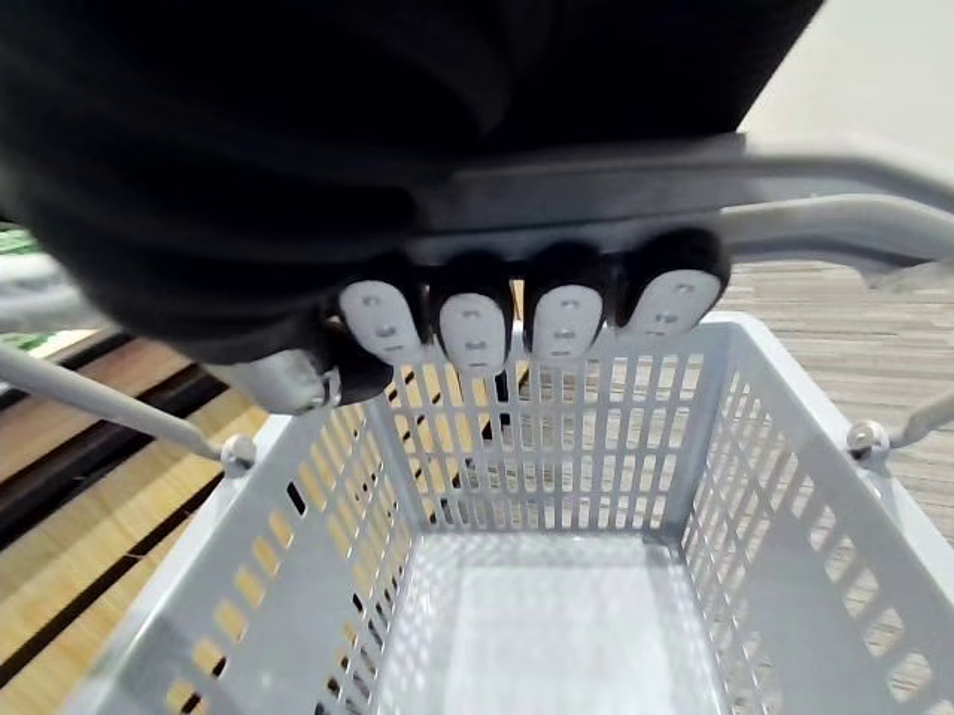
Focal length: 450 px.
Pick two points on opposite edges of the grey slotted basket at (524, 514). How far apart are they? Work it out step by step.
Physical size ≈ 23.6 cm
Edges: (197, 514), (921, 514)
Apparent size = 921 − 197 = 724 px
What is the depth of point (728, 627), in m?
0.265
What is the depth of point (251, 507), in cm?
18.6
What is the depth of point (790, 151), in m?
0.061
